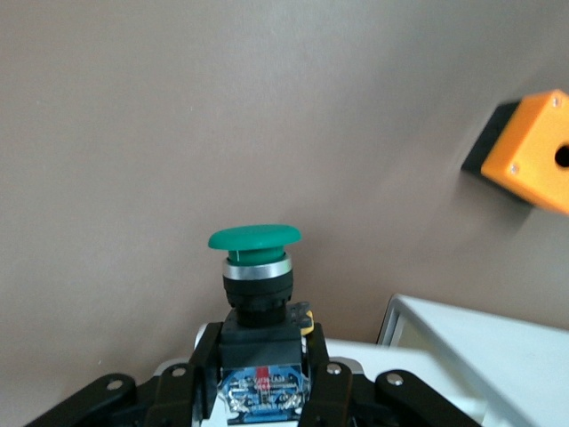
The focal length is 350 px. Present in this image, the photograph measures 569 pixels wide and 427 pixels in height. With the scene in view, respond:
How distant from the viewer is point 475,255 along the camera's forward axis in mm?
345

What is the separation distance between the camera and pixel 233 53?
293 millimetres

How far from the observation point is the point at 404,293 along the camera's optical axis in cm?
35.0

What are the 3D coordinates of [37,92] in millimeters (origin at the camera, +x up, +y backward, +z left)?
(103, -289, 211)

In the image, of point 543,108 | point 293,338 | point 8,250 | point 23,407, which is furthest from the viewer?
point 23,407

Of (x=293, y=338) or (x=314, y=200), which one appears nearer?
(x=293, y=338)

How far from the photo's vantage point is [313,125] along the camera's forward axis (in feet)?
1.02

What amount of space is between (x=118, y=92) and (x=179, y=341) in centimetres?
24.0

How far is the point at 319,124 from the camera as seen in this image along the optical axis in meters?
0.31

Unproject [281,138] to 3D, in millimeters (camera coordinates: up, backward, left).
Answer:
(69, -311, 5)

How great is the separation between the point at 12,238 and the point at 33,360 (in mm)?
121

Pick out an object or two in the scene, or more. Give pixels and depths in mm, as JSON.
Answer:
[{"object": "orange box", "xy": [533, 151], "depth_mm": 270}]

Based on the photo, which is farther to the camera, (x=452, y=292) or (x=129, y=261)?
(x=452, y=292)

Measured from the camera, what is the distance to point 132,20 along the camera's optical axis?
282 millimetres

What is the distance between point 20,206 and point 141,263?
11.7 centimetres

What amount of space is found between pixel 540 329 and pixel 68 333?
462mm

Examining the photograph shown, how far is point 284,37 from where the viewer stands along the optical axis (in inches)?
11.56

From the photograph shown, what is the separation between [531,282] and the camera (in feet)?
1.16
